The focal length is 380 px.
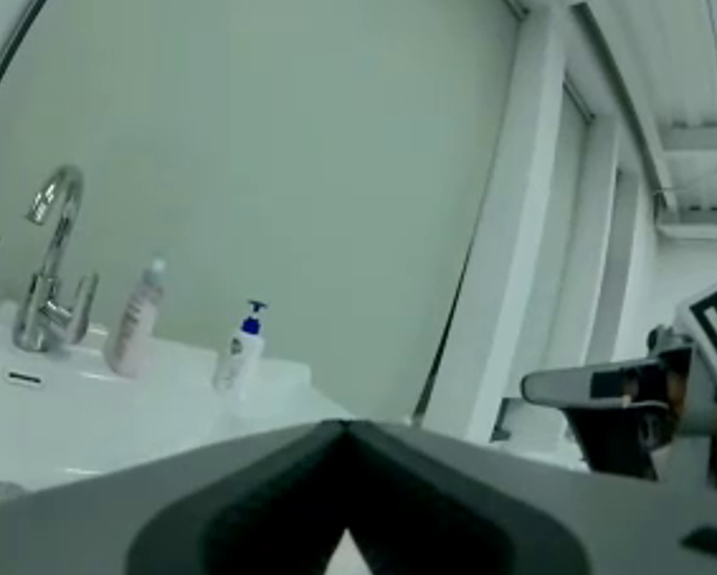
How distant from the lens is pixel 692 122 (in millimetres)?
2201

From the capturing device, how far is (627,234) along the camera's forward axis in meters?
2.61

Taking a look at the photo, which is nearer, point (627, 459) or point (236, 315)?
point (627, 459)

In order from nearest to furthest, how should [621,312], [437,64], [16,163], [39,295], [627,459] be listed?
[627,459]
[39,295]
[16,163]
[437,64]
[621,312]

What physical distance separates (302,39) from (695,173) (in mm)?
3633

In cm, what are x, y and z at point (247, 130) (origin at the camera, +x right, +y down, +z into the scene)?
(-26.4, -36.7, 83.0)

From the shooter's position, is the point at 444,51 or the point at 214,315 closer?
the point at 214,315

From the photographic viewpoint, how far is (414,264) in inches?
51.02

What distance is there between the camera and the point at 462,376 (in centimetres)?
140.6

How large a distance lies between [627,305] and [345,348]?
2539 mm

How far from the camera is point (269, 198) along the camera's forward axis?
2.973 ft

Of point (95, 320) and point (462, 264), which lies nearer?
point (95, 320)

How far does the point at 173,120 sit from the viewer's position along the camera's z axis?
71.8 centimetres

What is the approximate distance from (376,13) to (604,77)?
174.1 centimetres

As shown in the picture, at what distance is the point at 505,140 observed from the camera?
58.57 inches

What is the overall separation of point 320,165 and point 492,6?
1.22 m

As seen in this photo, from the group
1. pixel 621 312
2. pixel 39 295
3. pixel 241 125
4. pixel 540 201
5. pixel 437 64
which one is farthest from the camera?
pixel 621 312

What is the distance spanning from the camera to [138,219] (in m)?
0.72

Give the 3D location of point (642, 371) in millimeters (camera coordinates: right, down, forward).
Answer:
(193, 62, 230)

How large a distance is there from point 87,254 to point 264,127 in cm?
49.3

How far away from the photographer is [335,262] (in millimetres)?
1076

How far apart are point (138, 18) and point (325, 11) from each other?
1.669 ft

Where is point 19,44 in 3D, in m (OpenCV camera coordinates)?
(-0.638, -0.434, 0.478)
